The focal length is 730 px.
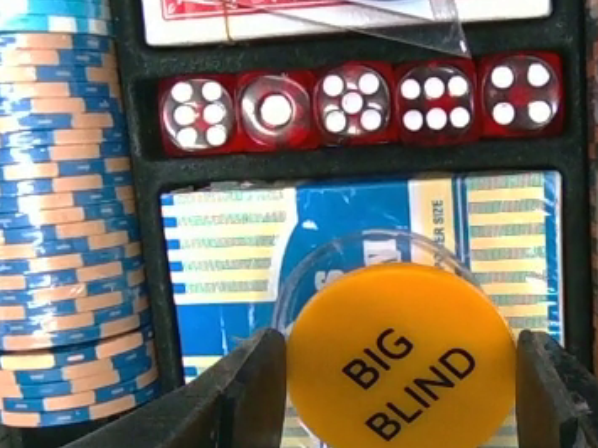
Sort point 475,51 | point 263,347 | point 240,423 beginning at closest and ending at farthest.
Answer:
point 240,423 < point 263,347 < point 475,51

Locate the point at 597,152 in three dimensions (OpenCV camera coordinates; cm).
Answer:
(5.9, -1.5, 13.8)

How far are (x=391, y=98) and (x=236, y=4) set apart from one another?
39mm

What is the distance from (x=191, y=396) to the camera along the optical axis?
107 millimetres

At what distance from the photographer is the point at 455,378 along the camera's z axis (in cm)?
14.4

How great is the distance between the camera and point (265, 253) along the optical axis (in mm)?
170

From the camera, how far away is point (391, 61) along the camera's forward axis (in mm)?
159

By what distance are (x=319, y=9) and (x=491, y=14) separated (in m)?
0.04

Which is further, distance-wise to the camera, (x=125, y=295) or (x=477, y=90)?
(x=125, y=295)

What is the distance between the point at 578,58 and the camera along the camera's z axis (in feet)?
0.48

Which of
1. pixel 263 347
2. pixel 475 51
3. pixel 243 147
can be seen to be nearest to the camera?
pixel 263 347

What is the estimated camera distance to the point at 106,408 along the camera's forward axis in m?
0.17

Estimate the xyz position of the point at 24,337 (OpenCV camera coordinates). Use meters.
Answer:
(-0.058, 0.025, 0.170)

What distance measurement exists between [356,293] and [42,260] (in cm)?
7.0

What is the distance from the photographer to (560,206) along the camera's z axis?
149mm

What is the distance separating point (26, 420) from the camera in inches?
6.79

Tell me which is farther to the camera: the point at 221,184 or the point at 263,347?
the point at 221,184

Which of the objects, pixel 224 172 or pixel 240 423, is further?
pixel 224 172

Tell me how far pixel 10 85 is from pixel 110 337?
5.7 cm

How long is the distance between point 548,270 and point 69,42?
112mm

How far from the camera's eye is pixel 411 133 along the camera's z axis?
6.23 inches

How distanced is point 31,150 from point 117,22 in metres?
0.04

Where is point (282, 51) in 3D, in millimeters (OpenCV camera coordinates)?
(-3, -38, 168)
